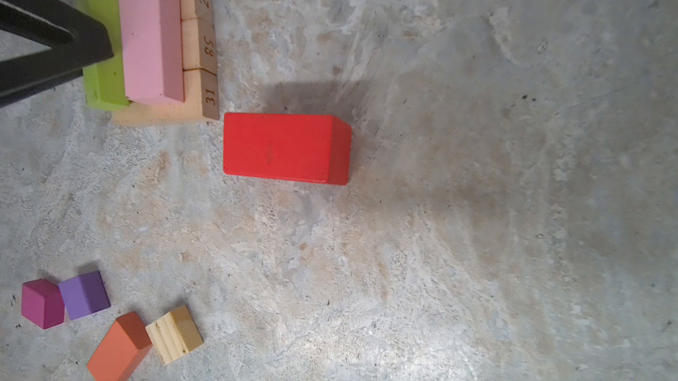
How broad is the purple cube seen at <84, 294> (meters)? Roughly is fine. Approx. 0.03 m
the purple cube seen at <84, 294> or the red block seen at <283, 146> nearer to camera The red block
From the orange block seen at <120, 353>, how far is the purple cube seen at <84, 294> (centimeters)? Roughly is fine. Approx. 5 cm
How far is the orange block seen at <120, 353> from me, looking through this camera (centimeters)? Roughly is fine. Approx. 23 cm
